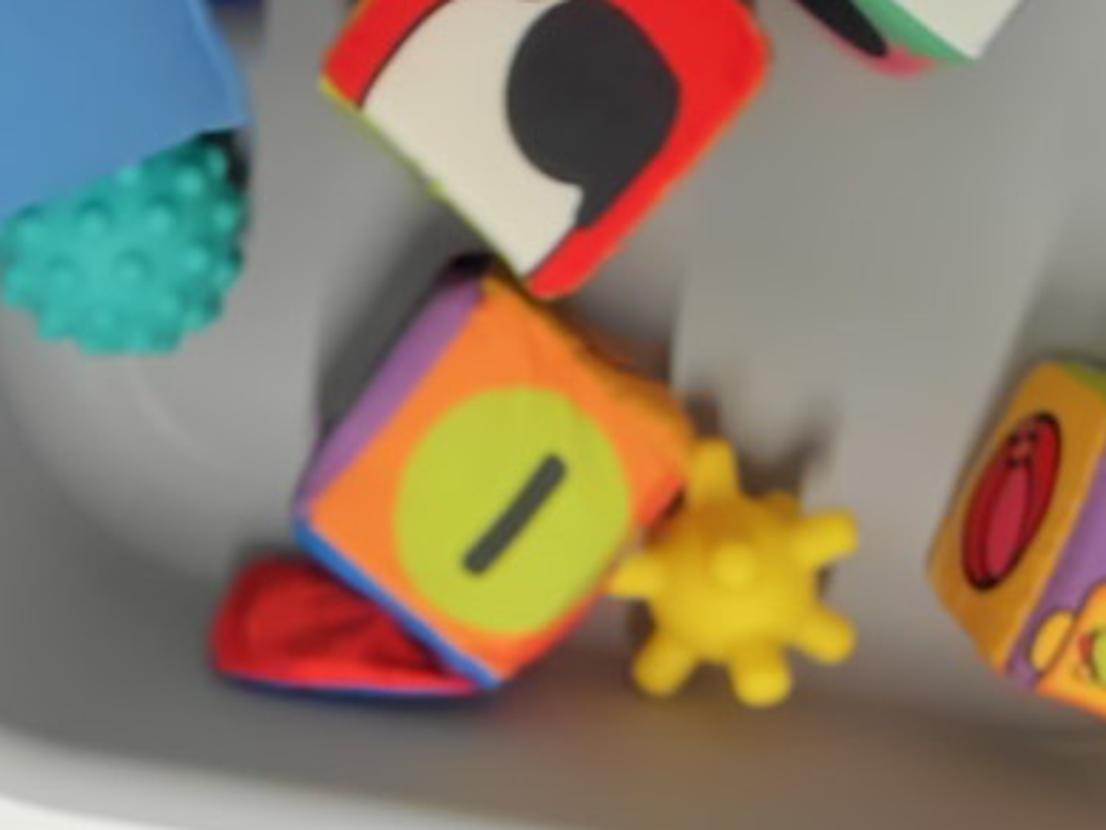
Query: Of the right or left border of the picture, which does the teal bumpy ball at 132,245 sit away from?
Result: Right
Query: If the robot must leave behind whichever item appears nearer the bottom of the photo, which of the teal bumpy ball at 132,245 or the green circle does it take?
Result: The teal bumpy ball
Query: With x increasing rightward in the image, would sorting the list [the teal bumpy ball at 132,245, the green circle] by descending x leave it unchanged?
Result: No
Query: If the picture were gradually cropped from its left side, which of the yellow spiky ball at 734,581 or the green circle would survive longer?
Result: The yellow spiky ball
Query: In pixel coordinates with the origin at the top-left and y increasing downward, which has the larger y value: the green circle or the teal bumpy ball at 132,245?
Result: The green circle
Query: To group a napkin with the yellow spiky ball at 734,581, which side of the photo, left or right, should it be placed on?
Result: Right
